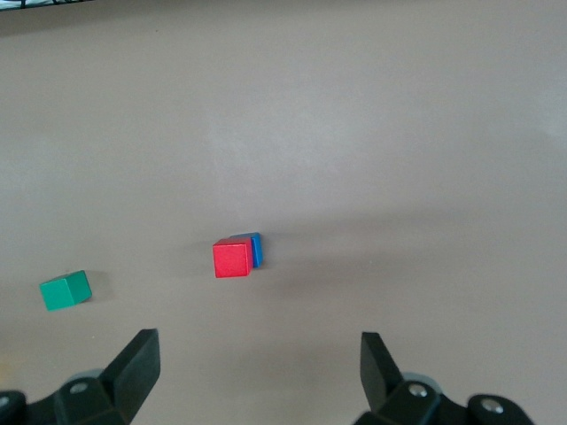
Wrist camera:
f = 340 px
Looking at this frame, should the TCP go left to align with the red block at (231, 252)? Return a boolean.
true

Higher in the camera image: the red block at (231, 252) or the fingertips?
the red block at (231, 252)

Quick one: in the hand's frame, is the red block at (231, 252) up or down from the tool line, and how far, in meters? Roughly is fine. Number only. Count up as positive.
-0.03

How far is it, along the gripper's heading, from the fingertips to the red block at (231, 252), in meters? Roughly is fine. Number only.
0.33

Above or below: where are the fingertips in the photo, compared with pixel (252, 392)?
above

